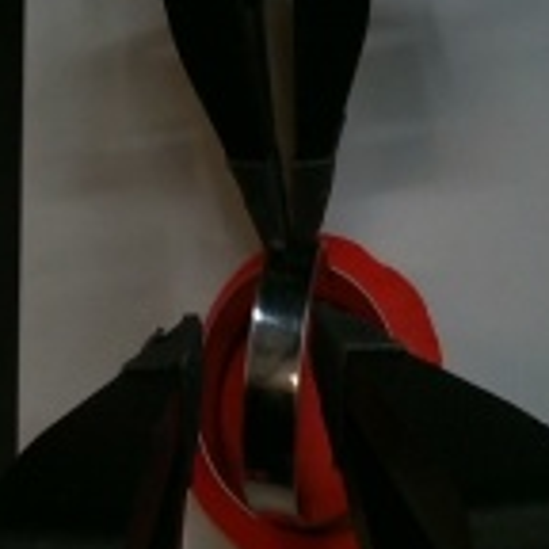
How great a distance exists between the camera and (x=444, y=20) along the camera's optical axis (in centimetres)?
23.2

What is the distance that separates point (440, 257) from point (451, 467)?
13.5 cm

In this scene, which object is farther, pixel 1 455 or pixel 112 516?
pixel 1 455

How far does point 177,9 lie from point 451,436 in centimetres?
11.5

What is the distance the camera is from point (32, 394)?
8.42 inches

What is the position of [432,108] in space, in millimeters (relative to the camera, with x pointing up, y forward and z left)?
(45, 224, -57)

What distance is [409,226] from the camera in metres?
0.213

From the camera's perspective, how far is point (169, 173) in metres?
0.230

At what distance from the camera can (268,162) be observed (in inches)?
6.86

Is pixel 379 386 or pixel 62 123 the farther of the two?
pixel 62 123

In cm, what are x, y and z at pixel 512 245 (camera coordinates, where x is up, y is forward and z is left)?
(0.7, 20.7, -7.9)

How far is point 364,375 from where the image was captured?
10.7 centimetres

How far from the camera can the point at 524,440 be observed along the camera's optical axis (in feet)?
0.279

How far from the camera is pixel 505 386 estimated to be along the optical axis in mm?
196

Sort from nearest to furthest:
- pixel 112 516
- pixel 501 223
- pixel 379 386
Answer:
pixel 112 516
pixel 379 386
pixel 501 223

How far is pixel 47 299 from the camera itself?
0.223m

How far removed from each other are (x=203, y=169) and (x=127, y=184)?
0.101 feet

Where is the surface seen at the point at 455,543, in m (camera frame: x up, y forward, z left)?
(-0.025, 0.077, -0.023)

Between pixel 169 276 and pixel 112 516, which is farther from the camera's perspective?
pixel 169 276

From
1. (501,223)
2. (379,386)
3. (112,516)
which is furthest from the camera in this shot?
(501,223)

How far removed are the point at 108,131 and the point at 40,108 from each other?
0.035m

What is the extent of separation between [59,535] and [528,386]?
16.4 cm

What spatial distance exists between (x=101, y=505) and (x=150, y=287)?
149mm
